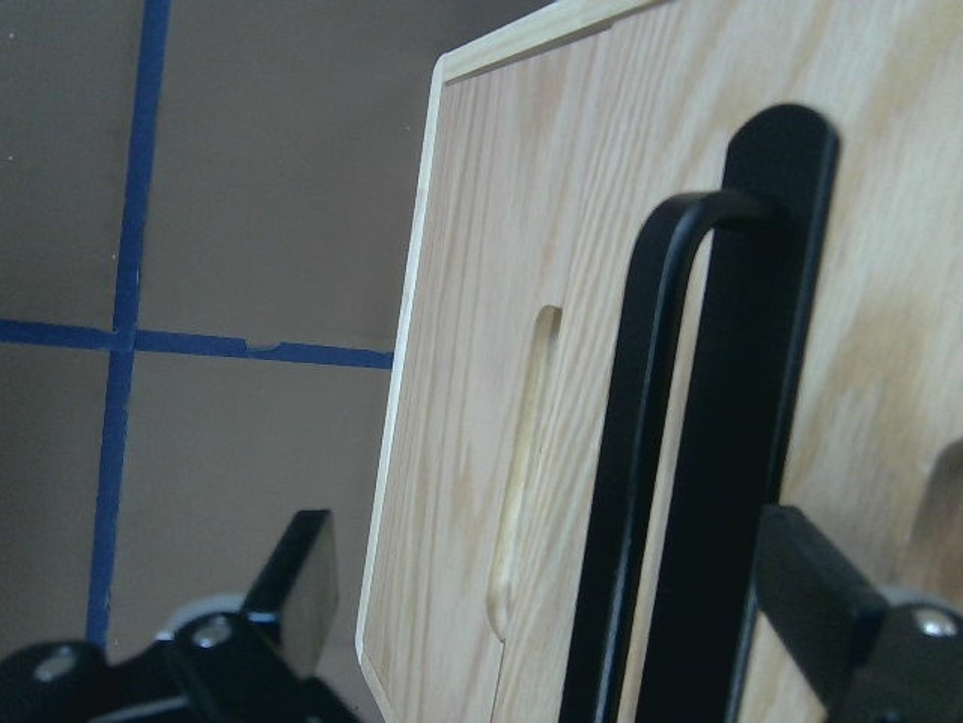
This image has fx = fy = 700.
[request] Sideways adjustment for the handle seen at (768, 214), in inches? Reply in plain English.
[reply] It's 1.8 inches right.
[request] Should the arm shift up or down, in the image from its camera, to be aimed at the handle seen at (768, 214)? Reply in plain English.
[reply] Shift up, then it points at the handle seen at (768, 214).
